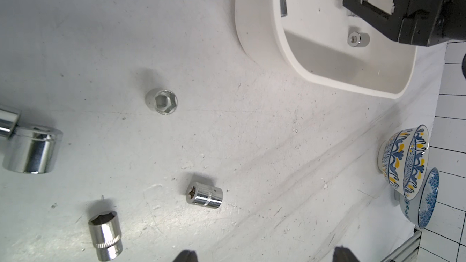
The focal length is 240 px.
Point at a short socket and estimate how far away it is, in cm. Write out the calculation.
Location: (104, 223)
Edges: (101, 213), (111, 259)
Size in pixels = sqrt((111 - 101)^2 + (259 - 213)^2) = 47 px
Physical size ≈ 2.9 cm
Distance = focal length * physical size / size in pixels = 240 * 2.9 / 47 = 14.8 cm
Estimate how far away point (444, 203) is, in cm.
62.6
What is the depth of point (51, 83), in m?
0.130
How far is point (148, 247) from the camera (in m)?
0.181
